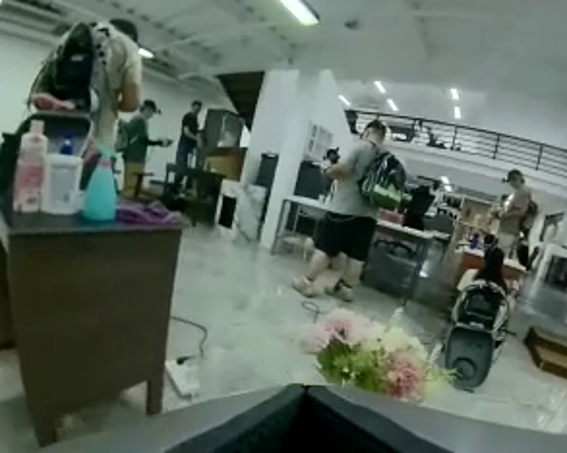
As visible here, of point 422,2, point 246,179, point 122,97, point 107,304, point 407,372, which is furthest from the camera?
point 246,179

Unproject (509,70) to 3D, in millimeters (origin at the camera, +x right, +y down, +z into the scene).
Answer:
(2479, -1783, 2549)

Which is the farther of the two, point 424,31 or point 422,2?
point 424,31

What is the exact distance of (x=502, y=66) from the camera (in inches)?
100.27

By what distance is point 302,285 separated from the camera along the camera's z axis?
261.0cm

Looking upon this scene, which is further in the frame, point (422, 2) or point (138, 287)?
point (422, 2)

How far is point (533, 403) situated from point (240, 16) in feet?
14.658

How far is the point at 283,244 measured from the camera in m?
3.891

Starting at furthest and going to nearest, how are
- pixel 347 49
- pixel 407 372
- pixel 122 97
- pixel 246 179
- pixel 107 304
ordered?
pixel 246 179
pixel 347 49
pixel 122 97
pixel 107 304
pixel 407 372

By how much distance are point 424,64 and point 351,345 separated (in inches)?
146.00

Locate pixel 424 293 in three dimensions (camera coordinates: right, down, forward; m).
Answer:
(1.568, 0.735, 2.991)

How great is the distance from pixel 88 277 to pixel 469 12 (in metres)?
3.127

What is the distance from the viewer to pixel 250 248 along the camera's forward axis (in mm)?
3624

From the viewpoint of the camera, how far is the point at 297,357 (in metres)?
1.549

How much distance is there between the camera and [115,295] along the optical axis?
0.712 meters

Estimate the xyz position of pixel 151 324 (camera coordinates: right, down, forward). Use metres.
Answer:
(-0.408, 0.297, 0.838)

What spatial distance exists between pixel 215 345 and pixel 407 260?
7.814 feet

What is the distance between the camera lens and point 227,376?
4.113 ft

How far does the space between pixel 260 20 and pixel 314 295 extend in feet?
10.601

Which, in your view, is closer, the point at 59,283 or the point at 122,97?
the point at 59,283

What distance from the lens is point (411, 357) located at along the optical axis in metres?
0.392

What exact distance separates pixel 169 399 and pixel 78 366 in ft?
1.651

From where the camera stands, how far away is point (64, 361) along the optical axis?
2.013 feet
